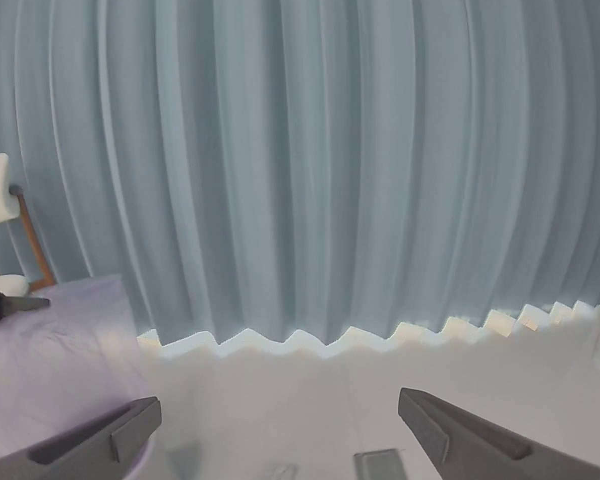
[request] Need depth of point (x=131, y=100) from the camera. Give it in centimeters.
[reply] 60.6 cm
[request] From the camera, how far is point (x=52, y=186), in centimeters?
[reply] 66.6 cm
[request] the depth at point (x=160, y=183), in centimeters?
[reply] 71.2 cm
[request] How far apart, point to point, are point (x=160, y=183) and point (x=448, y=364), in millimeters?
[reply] 1088 mm
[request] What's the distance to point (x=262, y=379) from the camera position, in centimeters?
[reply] 74.2 cm
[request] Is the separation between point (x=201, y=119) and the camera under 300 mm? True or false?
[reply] false
